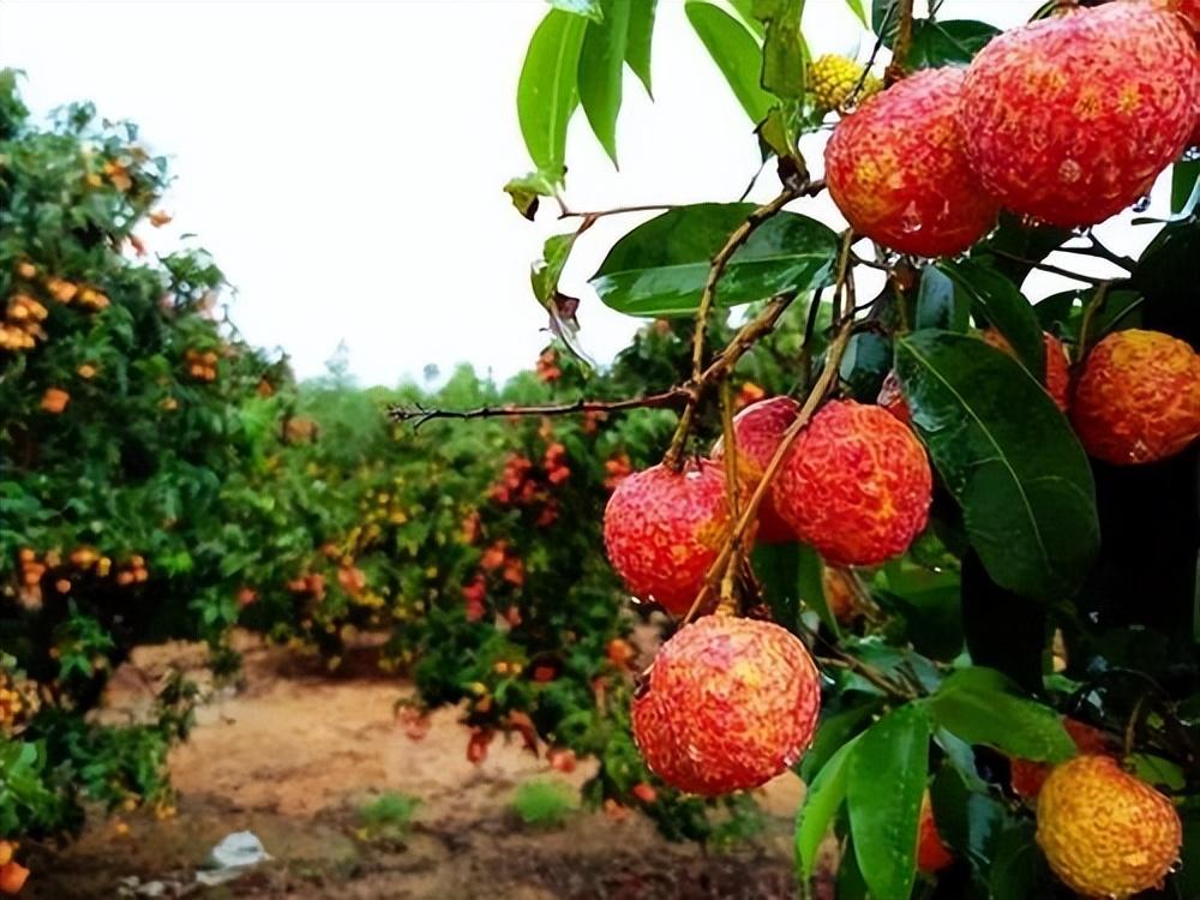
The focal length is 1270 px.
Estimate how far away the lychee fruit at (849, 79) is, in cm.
37.5
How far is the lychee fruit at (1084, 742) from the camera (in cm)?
47.5
